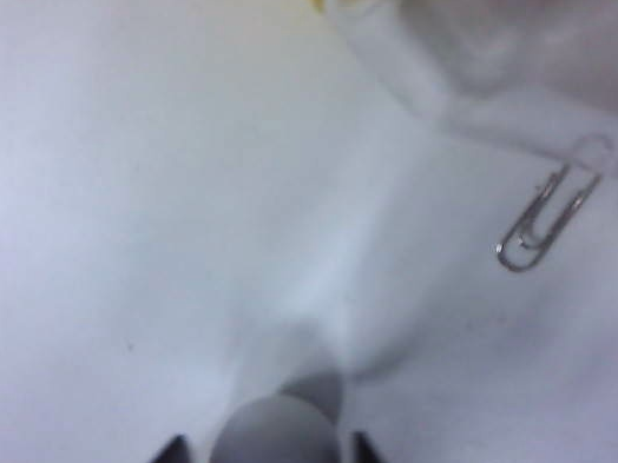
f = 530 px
**In the image from the wrist camera, what shift lines the gripper up on the paper clip at (546,223)? (Unit: inches)**
2.1 inches right, 1.1 inches up

**Is the gripper going to be short of the paper clip at (546,223) even after moving 2.6 inches in the direction it points?**
no

